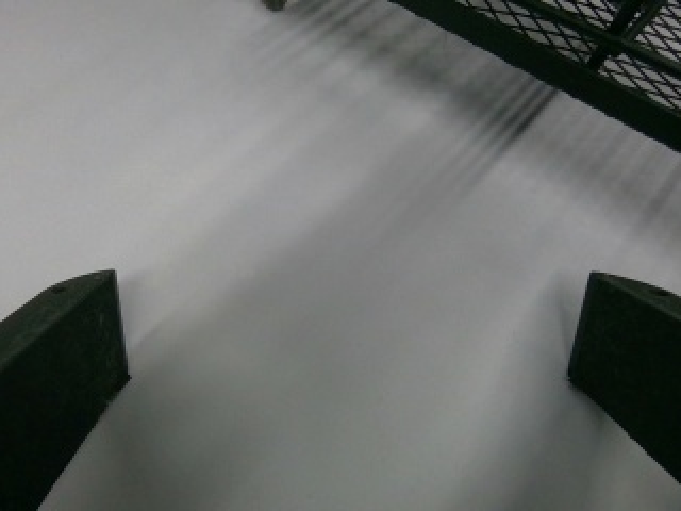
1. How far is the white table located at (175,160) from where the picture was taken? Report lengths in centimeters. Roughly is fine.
About 16 cm
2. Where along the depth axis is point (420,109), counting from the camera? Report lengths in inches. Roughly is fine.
About 7 in
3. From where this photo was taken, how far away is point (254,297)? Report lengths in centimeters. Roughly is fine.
About 14 cm
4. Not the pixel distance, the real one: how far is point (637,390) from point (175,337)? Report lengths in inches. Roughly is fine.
About 4 in
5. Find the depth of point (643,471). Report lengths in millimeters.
About 99 mm
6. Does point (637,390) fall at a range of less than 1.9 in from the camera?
Nope
